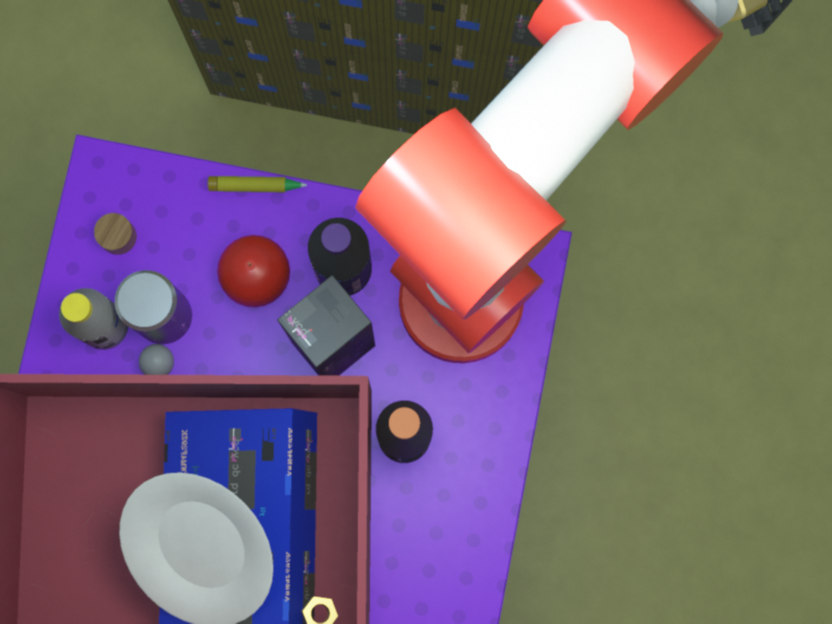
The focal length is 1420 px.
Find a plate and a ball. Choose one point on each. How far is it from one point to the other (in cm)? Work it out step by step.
Plate: at (196, 549), depth: about 148.6 cm
Ball: at (156, 360), depth: about 158.0 cm
Gap in the image plane: about 20.5 cm
Depth gap = 158.0 - 148.6 = 9.4 cm
Distance = sqrt(gap in the image plane^2 + depth gap^2) = sqrt(20.5^2 + 9.4^2) = 22.6 cm
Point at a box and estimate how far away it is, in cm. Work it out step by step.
Location: (328, 328)
Opposite edges: (301, 353), (358, 306)
Size in the image = sqrt((358 - 301)^2 + (353 - 306)^2) = 74 px
Real size: about 7.4 cm
Depth = focal length * real size / size in the image = 1420 * 7.4 / 74 = 142.0 cm
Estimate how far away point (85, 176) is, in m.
1.651
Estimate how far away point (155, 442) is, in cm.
160.3
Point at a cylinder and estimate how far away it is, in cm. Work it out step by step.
Location: (115, 233)
Opposite edges: (100, 218), (130, 249)
Size in the image = sqrt((130 - 100)^2 + (249 - 218)^2) = 43 px
Real size: about 4.9 cm
Depth = focal length * real size / size in the image = 1420 * 4.9 / 43 = 161.8 cm
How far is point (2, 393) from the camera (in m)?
1.508
